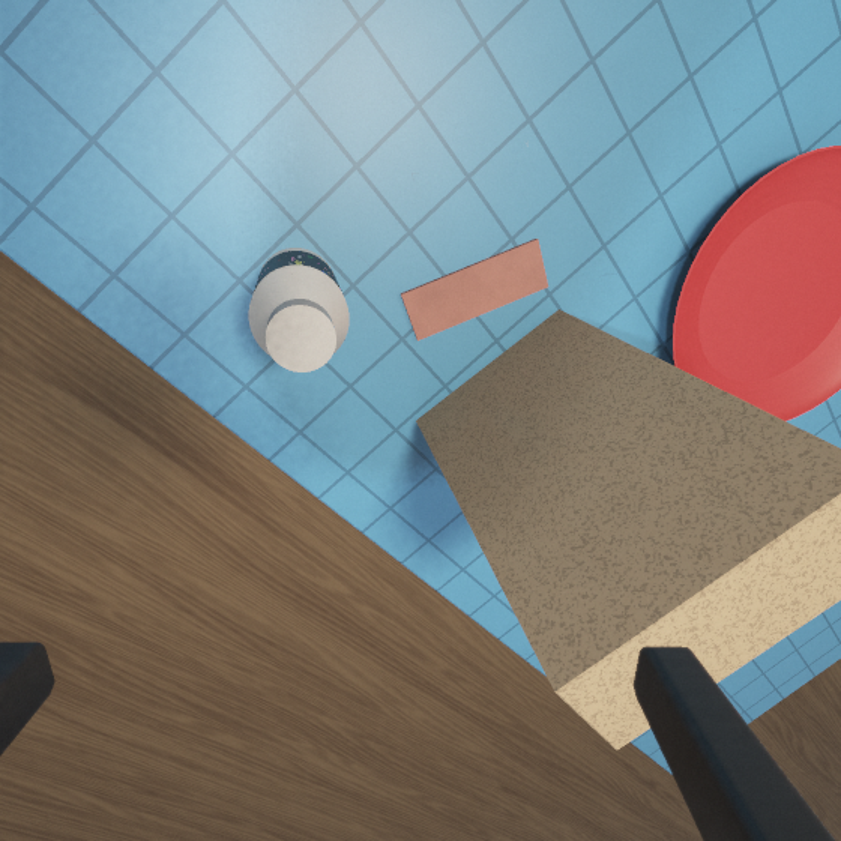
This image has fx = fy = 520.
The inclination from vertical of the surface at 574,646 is 0°.
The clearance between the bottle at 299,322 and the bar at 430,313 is 4.2 cm.
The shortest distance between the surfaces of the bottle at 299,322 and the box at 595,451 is 10.2 cm.
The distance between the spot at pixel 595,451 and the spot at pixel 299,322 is 15.2 cm.
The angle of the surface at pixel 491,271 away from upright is 90°.
